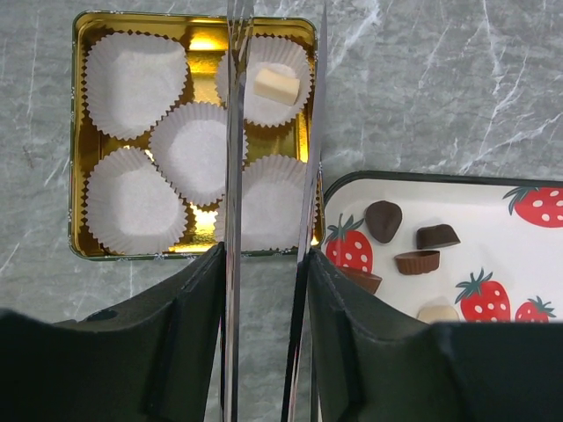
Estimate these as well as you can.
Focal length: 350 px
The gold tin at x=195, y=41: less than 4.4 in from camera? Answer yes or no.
no
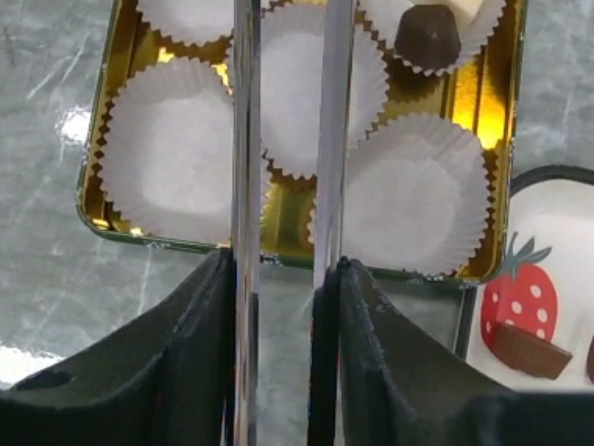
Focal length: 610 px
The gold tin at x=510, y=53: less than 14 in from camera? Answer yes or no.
yes
